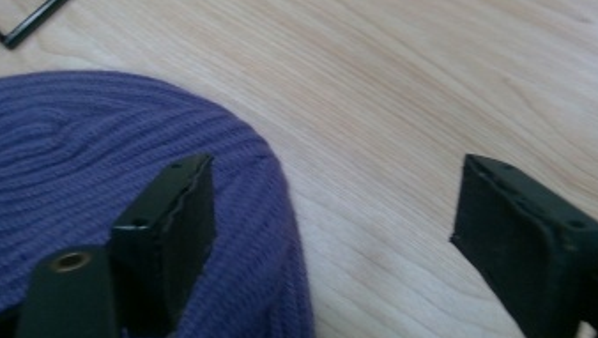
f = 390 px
the depth at the spot at x=475, y=239, in millimeters? Tell me briefly.

I'd estimate 90 mm.

Which is at a greater distance from the camera, the spot at x=347, y=206 or the spot at x=476, y=167? Tell me briefly.

I think the spot at x=347, y=206.

Does the camera see the spot at x=522, y=222 from a shorter distance than the purple ribbed knit beanie at x=61, y=161?

Yes

How far is the spot at x=45, y=34 from where the picture was taken, in millimeters? Tell me briefly.

I'd estimate 178 mm.

Measure the spot at x=347, y=206 to the purple ribbed knit beanie at x=61, y=161, straight line. (in millimeters) Tell me briefly.

Estimated: 115 mm.

